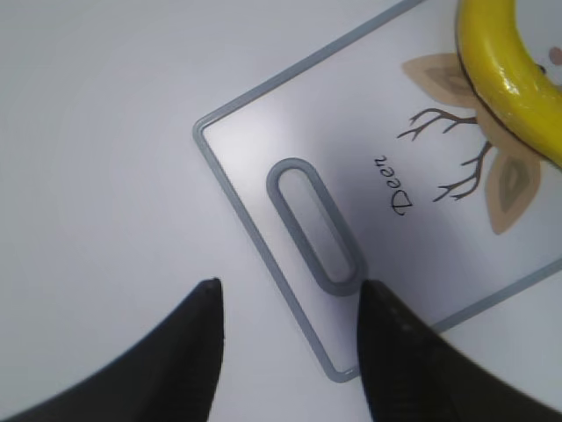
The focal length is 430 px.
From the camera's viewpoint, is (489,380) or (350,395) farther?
(350,395)

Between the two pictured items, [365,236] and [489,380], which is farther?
[365,236]

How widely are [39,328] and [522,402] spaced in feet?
1.191

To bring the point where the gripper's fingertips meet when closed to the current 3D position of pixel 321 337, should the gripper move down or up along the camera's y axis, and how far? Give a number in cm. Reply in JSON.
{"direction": "down", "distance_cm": 7.4}

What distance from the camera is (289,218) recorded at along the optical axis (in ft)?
1.061

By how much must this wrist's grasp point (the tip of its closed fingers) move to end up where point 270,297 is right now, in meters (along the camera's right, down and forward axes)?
(-0.013, 0.045, 0.214)

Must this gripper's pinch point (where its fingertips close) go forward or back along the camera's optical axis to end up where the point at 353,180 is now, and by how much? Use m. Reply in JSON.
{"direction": "forward", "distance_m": 0.199}

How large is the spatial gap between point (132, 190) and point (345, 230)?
165 mm

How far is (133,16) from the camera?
1.050ft

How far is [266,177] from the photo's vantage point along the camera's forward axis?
1.053 feet

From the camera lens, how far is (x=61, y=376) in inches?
13.43

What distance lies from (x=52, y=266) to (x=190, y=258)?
10.7 cm

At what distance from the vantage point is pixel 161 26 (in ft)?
1.050

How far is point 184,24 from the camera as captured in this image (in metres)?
0.319

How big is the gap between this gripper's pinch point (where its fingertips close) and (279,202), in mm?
204

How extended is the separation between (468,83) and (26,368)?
0.401 metres

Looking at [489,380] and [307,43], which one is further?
[307,43]

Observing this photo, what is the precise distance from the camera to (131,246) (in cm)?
33.3

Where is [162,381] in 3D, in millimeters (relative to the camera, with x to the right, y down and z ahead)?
(-24, 37, 86)

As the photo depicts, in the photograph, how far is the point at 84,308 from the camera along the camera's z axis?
0.338 m

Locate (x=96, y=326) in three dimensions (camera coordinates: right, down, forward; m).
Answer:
(-0.146, 0.101, 0.339)

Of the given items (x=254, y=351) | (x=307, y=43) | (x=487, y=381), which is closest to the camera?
(x=487, y=381)

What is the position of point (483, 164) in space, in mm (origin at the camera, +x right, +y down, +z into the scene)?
(145, -24, 316)

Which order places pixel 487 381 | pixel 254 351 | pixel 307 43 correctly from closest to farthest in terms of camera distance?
pixel 487 381
pixel 307 43
pixel 254 351

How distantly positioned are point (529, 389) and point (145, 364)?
0.065m

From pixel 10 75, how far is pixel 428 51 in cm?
30.9

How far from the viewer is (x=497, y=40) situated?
0.278m
